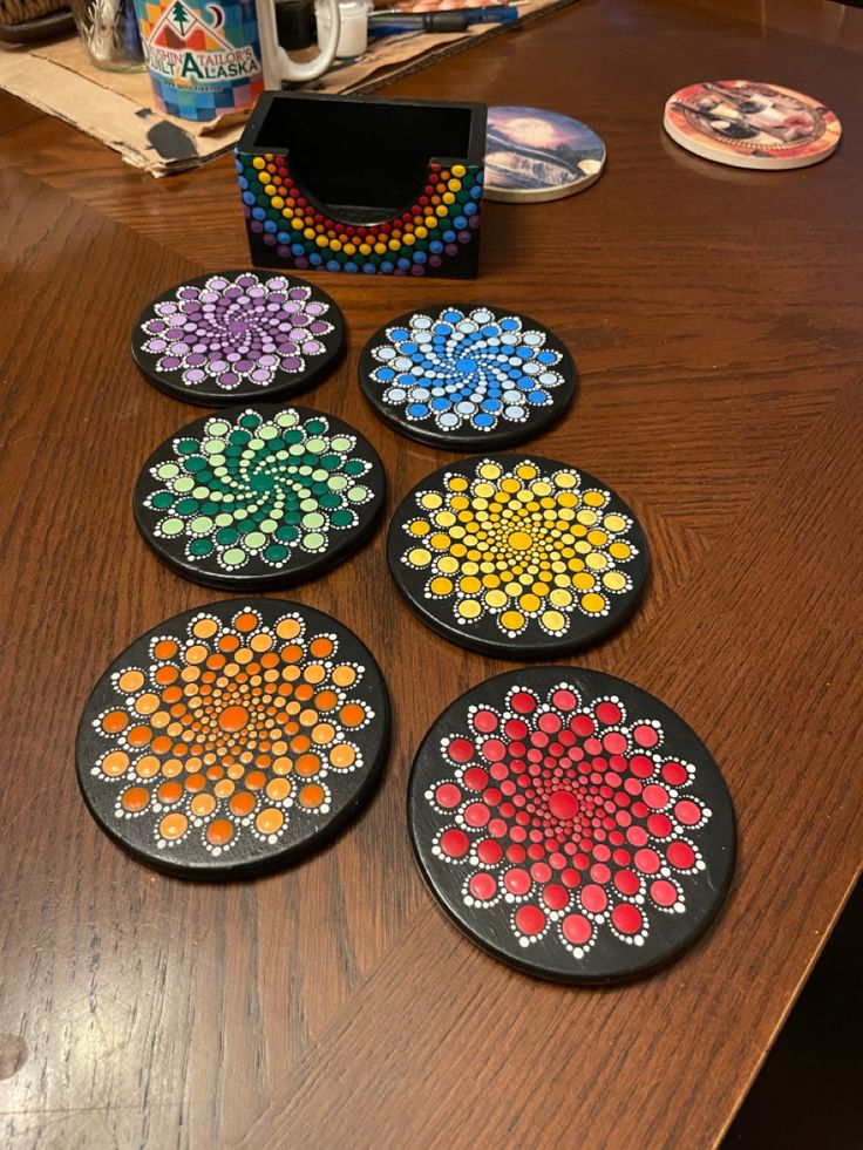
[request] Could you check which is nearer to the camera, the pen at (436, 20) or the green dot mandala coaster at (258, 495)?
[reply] the green dot mandala coaster
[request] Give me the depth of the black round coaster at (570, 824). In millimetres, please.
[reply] 419 mm
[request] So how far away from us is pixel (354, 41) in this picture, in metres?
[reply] 0.768 m
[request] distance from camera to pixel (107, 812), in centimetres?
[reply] 41.8 cm
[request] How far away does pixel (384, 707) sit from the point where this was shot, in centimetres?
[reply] 44.2 cm
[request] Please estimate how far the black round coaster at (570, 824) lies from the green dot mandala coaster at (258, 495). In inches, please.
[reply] 6.8 in
